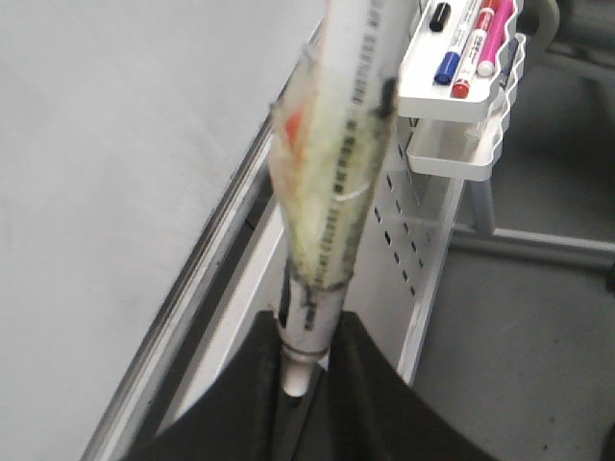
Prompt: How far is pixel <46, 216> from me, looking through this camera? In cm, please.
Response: 15.7 cm from the camera.

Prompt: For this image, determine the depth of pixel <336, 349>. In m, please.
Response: It's roughly 0.098 m from the lens.

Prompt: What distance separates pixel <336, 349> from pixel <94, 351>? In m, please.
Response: It comes to 0.124 m.

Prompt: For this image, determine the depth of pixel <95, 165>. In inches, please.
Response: The depth is 6.7 in.

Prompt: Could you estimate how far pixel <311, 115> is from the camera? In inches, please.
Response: That's 3.1 in.

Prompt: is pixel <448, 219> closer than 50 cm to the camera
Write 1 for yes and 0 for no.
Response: 0

